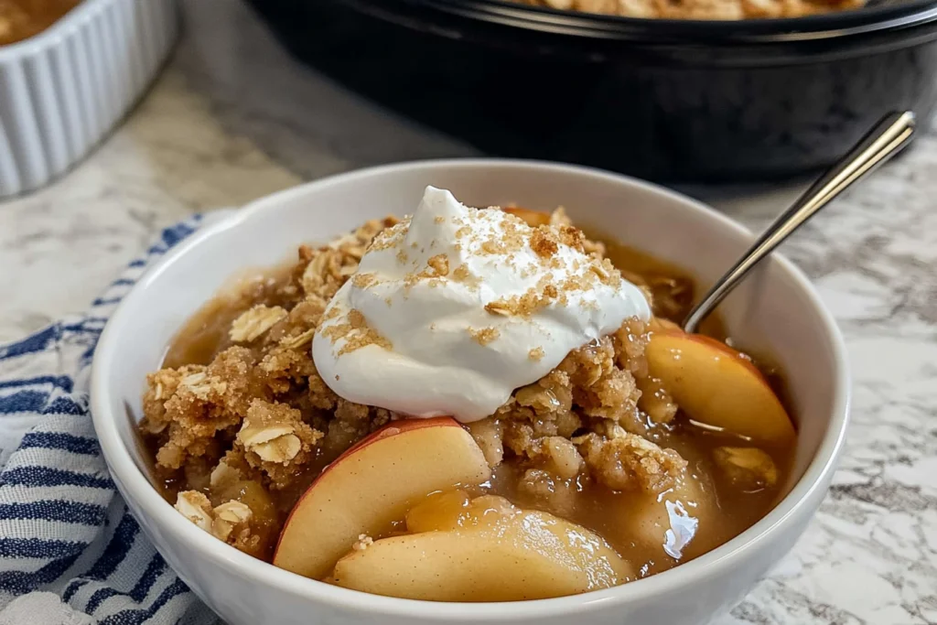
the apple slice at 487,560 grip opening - 0.019 m
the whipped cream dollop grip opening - 0.064 m
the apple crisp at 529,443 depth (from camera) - 0.278 m
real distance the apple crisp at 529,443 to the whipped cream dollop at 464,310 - 0.031 m
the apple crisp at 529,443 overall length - 0.134 m
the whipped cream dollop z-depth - 0.273 m
